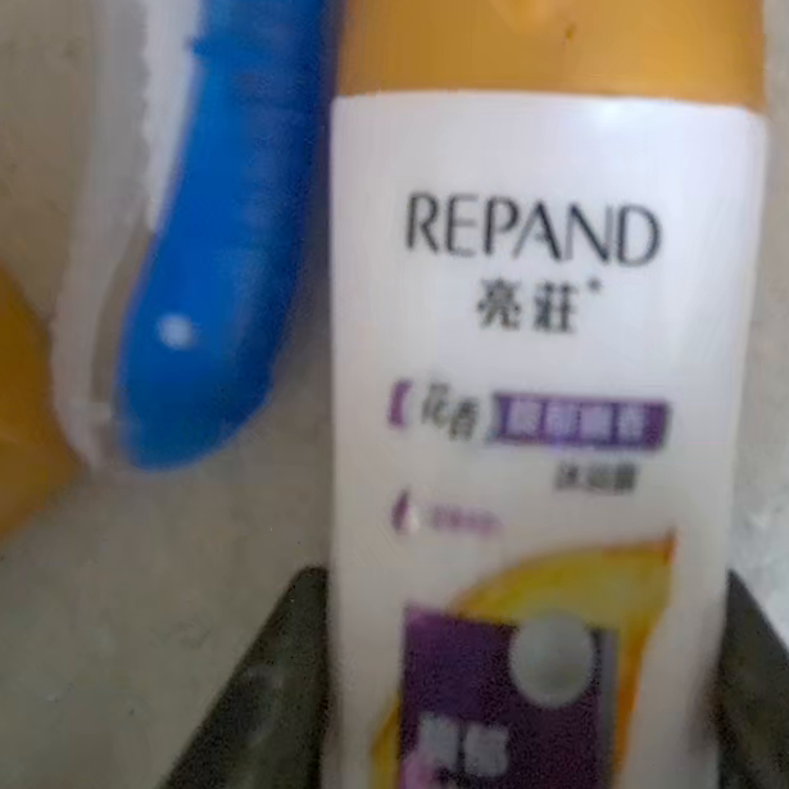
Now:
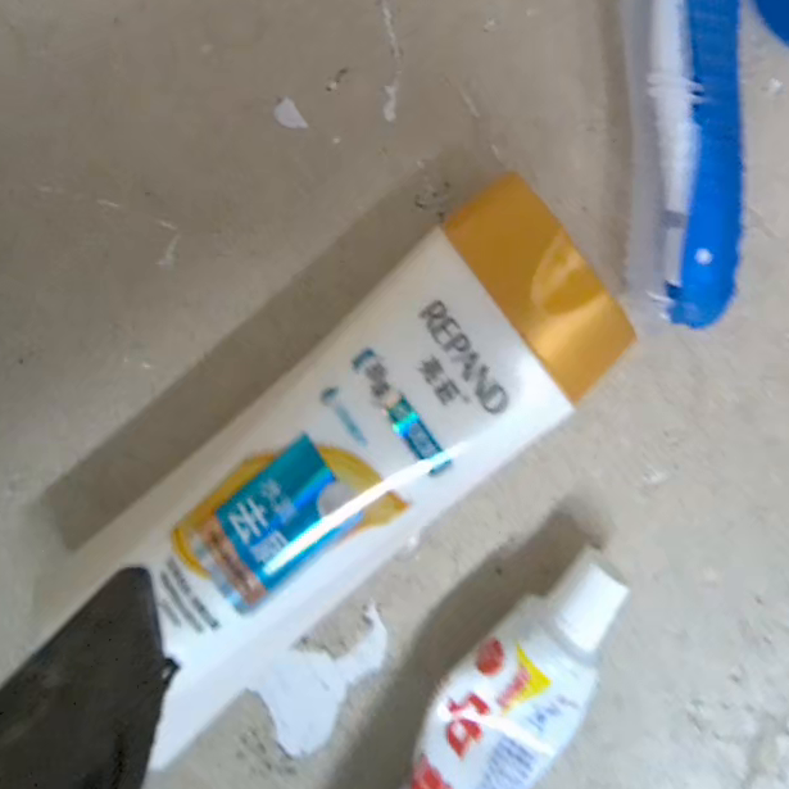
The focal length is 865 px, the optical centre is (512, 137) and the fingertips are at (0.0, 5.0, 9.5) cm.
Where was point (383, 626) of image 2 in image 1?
out of view
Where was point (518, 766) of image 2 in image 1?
out of view
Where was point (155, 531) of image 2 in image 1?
out of view
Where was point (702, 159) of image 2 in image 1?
[207, 126]
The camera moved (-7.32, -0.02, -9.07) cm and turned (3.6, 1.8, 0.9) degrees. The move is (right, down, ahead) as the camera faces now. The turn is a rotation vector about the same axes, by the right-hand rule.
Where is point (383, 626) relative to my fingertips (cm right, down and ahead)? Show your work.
In image 1: out of view, so can't triangulate
Estimated depth ≈ 18.0 cm
Right of the camera ≈ -2.7 cm
Down from the camera ≈ 9.5 cm
From the fingertips = (right, down, depth) - fingertips = (-2.7, 9.5, 18.0) - (0.0, 5.0, 9.5) = (-2.7, 4.5, 8.5) cm
If I closed now, would that point be between the fingertips? no
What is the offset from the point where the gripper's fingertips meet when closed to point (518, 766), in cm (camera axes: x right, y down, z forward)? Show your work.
In image 1: out of view, so can't triangulate
Estimated depth ≈ 16.7 cm
Right of the camera ≈ 0.1 cm
Down from the camera ≈ 11.4 cm
From the fingertips = (right, down, depth) - fingertips = (0.1, 11.4, 16.7) - (0.0, 5.0, 9.5) = (0.1, 6.4, 7.2) cm
If I closed now, would that point be between the fingertips? no
